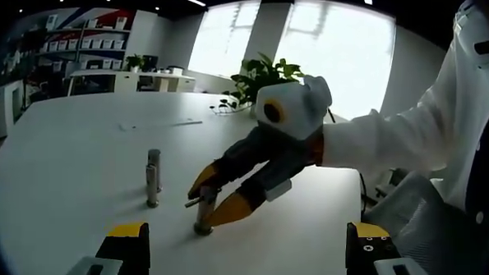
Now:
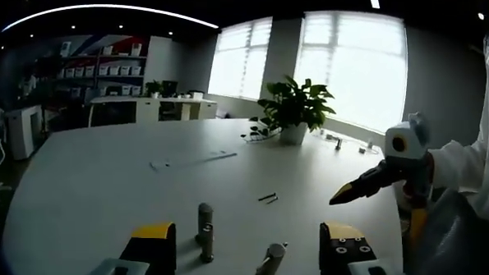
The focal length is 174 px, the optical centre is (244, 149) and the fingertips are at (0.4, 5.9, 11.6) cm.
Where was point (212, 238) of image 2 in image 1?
[156, 183]
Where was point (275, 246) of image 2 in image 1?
[209, 188]
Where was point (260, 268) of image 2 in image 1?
[198, 216]
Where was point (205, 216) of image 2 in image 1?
[152, 159]
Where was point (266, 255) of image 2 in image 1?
[199, 198]
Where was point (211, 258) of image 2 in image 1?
[156, 204]
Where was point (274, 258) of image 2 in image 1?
[205, 199]
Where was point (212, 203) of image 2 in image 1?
[169, 159]
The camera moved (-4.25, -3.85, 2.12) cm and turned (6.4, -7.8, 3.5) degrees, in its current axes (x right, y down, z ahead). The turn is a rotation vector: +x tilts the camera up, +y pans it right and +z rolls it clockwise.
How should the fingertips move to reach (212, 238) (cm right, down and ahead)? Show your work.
Match in image 1: (156, 183)
Lens distortion: too large to triangulate
Depth by eye ≈ 18.4 cm
Right of the camera ≈ -3.9 cm
Down from the camera ≈ 10.7 cm
From the fingertips = (right, down, depth) − fingertips = (-3.9, 10.7, 18.4) − (0.4, 5.9, 11.6) = (-4.3, 4.8, 6.8) cm
Would closing now pinch that exact spot? no
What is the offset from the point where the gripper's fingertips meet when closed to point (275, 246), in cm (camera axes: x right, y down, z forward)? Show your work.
Match in image 1: (209, 188)
Lens distortion: too large to triangulate
Depth by eye ≈ 16.2 cm
Right of the camera ≈ 3.3 cm
Down from the camera ≈ 10.4 cm
From the fingertips = (right, down, depth) − fingertips = (3.3, 10.4, 16.2) − (0.4, 5.9, 11.6) = (2.9, 4.5, 4.6) cm
Would closing now pinch that exact spot? no
